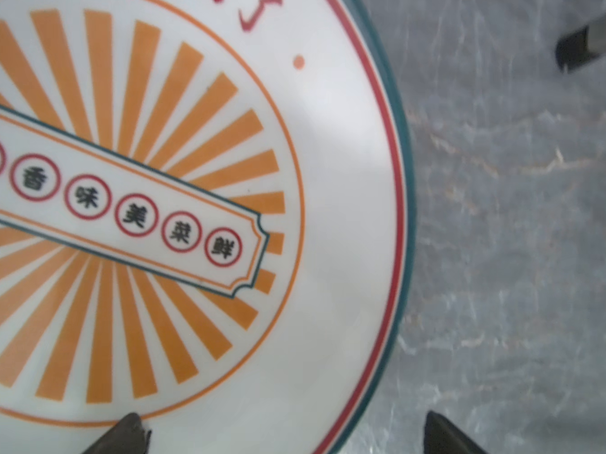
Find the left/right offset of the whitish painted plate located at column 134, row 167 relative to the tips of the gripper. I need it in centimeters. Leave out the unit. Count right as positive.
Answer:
-5.0
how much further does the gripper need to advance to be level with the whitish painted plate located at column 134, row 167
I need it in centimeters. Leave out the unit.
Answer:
4.3
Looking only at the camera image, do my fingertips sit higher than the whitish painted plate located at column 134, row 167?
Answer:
no
